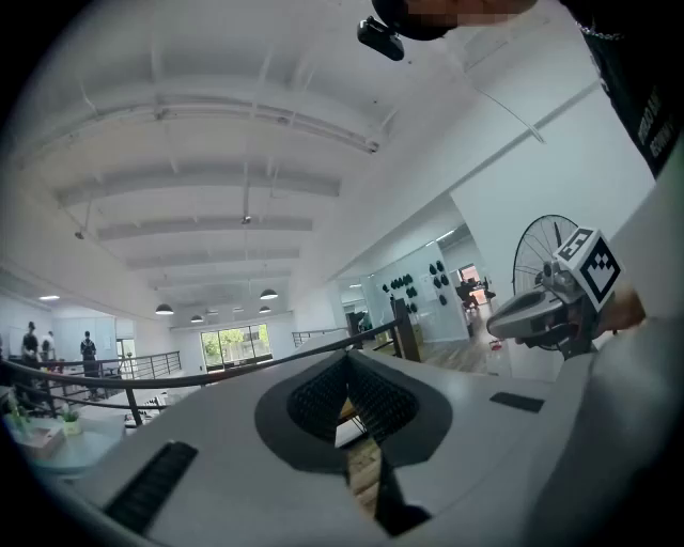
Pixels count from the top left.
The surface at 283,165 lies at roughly 2.34m from the camera.
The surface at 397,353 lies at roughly 1.95m from the camera.
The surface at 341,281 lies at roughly 5.39m from the camera.
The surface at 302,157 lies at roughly 2.31m from the camera.
